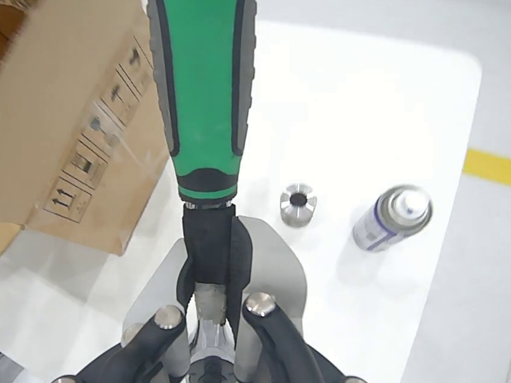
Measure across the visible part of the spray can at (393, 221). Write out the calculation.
Actual size ≈ 4.6 cm
Opposite edges: (379, 195), (403, 240)
Size in pixels = √((403 - 379)² + (240 - 195)²) = 51 px
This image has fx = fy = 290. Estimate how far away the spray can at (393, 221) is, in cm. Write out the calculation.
Distance = focal length · actual size / size in pixels = 290 · 4.6 / 51 = 26.2 cm
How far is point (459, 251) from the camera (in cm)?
79.8
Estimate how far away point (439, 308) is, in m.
0.78
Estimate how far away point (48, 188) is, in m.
0.25
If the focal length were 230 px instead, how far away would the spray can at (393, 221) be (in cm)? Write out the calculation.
Distance = focal length · actual size / size in pixels = 230 · 4.6 / 51 = 20.7 cm
